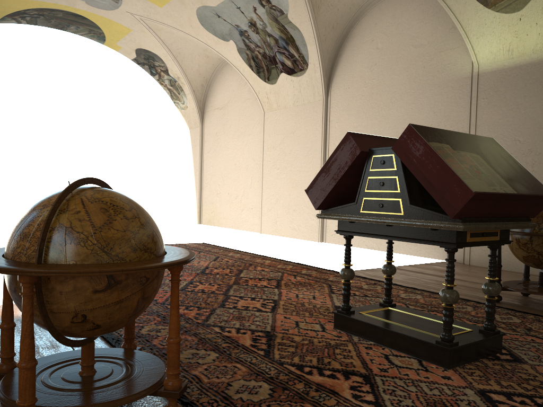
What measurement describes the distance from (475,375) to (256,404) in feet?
5.79

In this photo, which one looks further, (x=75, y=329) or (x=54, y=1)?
(x=54, y=1)

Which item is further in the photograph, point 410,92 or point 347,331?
point 410,92

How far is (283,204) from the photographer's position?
50.3 feet

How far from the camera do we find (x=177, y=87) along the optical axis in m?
19.8

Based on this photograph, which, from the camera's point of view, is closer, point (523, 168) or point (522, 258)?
point (523, 168)

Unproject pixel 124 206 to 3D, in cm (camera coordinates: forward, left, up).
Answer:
(270, 85, 3)

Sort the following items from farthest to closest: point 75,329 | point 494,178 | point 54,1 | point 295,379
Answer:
point 54,1, point 494,178, point 295,379, point 75,329

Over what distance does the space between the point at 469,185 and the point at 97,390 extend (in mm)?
2767

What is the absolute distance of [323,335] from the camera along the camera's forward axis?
4.53 metres

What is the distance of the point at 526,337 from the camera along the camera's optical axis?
183 inches

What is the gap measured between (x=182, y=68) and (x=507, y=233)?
1649 cm

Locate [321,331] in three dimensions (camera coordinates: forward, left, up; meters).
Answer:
(4.67, -0.49, -1.18)

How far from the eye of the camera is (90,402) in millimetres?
2493

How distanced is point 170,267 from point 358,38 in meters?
11.7

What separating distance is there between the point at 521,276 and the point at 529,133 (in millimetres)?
2731

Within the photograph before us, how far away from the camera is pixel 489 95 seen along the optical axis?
964cm

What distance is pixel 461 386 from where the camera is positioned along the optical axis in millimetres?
3384

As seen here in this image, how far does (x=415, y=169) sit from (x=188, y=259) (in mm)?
1990

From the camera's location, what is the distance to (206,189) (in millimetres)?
19908

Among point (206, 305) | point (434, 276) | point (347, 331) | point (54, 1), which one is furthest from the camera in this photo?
point (54, 1)

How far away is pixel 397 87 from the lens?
11651 millimetres

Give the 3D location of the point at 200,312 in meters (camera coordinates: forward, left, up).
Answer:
(5.25, 0.79, -1.12)
